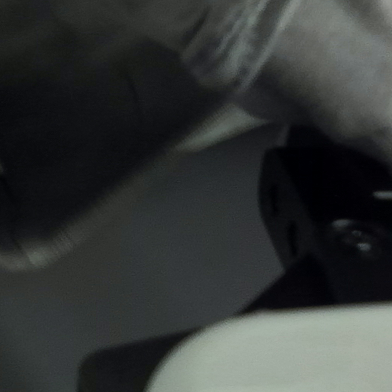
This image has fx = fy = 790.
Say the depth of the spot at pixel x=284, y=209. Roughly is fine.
6in
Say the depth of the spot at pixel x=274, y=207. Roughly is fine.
6in
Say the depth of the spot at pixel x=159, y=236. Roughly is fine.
25in
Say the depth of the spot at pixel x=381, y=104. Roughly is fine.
5in
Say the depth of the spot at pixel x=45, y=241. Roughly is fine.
15in
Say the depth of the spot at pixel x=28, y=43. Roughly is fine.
18in
